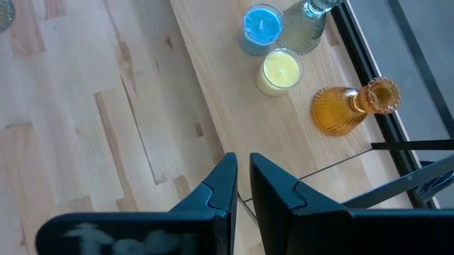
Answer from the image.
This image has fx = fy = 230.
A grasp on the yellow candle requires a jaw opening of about 4.9 cm.
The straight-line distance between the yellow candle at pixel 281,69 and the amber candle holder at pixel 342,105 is 8.7 cm.
